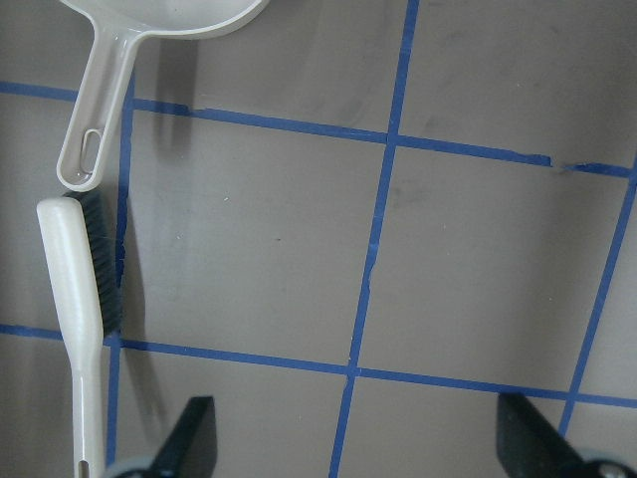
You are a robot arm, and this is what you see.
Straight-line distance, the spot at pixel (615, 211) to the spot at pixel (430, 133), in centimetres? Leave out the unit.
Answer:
19.9
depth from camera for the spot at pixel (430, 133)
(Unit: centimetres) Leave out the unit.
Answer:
42.9
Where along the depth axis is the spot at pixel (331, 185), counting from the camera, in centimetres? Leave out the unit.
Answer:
43.8
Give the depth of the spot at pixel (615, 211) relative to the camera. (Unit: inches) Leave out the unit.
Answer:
17.6
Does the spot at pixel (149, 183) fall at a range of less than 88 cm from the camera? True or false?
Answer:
true
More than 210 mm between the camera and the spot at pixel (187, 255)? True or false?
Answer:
true
